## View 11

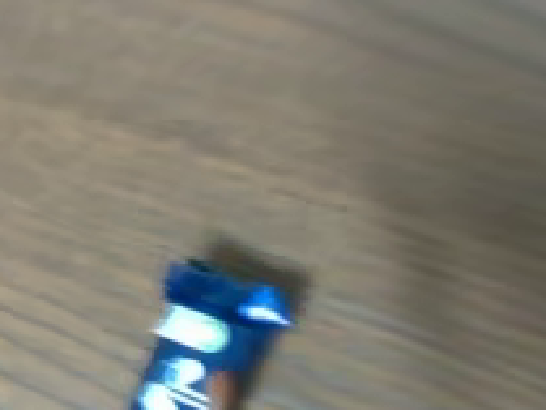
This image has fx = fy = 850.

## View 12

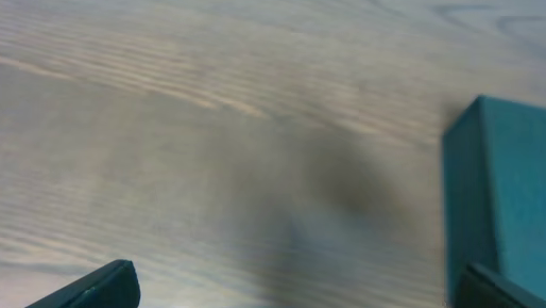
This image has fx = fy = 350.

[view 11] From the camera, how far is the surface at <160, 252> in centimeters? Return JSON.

{"answer_cm": 27.7}

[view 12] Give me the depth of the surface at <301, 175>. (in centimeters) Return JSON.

{"answer_cm": 34.8}

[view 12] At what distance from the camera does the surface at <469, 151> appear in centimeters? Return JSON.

{"answer_cm": 30.5}

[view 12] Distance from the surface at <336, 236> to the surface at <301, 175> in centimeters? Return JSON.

{"answer_cm": 6.9}

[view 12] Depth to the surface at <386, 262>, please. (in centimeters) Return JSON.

{"answer_cm": 31.1}

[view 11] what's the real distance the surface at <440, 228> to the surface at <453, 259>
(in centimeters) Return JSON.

{"answer_cm": 1.1}

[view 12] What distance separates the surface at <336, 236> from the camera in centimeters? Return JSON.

{"answer_cm": 32.0}

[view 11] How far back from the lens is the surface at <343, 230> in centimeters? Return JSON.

{"answer_cm": 27.2}

